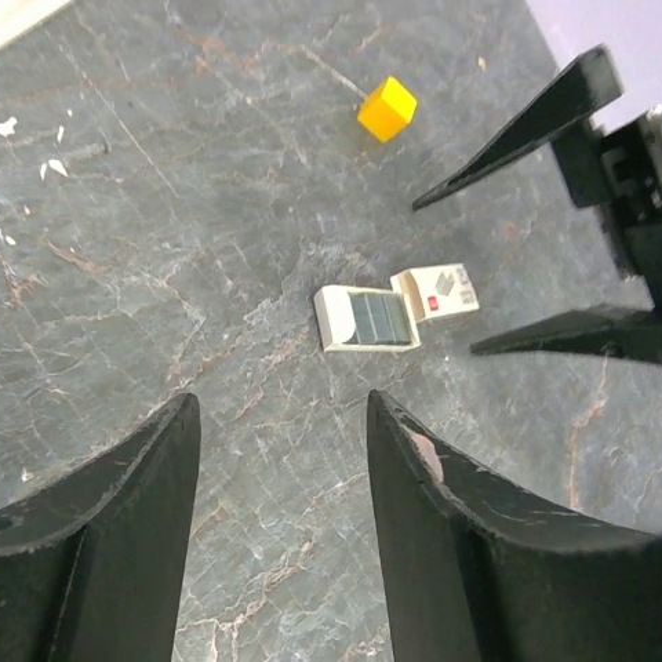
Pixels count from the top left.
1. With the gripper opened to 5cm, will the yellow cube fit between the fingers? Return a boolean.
True
